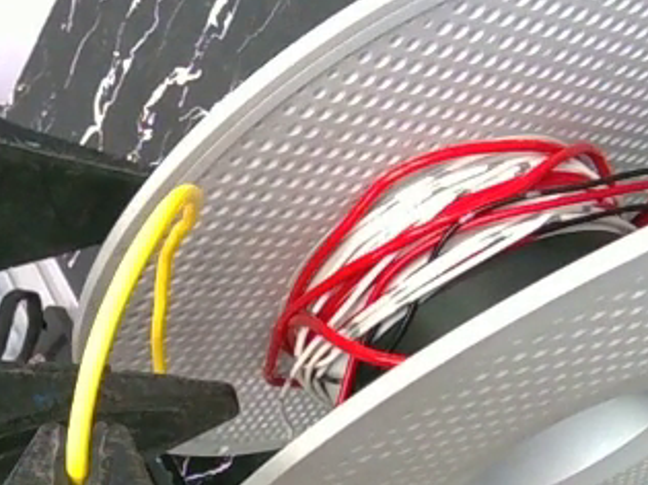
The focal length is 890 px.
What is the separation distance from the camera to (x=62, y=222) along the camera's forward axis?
0.201m

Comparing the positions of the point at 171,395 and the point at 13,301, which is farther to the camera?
the point at 13,301

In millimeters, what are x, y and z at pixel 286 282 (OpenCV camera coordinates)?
(-10, 10, 224)

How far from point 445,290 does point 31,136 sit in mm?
95

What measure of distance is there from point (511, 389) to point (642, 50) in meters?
0.090

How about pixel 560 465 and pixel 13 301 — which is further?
pixel 13 301

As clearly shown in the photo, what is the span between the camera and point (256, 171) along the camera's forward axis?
18.6 cm

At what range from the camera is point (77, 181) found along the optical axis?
192mm

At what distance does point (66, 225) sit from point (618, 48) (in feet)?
0.405

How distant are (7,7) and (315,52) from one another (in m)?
0.537

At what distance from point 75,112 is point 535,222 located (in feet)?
1.400

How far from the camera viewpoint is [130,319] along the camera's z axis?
208 millimetres

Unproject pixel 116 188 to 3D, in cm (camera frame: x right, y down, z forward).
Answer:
(-4.7, -1.2, 19.8)

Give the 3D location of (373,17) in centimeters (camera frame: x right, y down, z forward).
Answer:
(0.8, -3.9, 16.7)

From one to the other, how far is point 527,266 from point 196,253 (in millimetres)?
70

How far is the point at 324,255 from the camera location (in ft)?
0.707

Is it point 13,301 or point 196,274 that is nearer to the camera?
point 196,274

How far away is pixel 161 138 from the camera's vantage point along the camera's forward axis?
0.504 m

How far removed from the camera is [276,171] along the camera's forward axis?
0.189 meters

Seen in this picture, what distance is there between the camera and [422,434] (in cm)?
15.7

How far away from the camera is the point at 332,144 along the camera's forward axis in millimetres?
190

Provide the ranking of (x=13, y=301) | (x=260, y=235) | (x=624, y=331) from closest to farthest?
(x=624, y=331), (x=260, y=235), (x=13, y=301)

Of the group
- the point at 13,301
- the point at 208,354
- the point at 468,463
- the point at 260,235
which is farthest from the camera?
the point at 13,301
